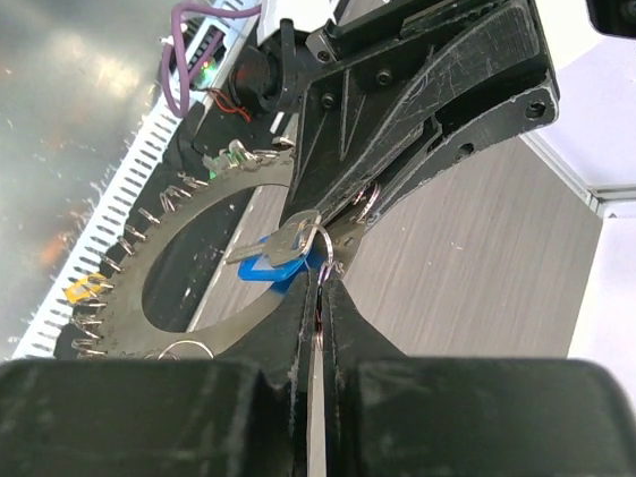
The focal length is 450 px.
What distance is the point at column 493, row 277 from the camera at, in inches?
28.9
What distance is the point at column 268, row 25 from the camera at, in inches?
15.8
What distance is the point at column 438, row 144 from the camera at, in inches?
7.3
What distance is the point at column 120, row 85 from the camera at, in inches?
17.5
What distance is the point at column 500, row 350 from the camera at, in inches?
29.3
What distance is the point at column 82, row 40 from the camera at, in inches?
16.8
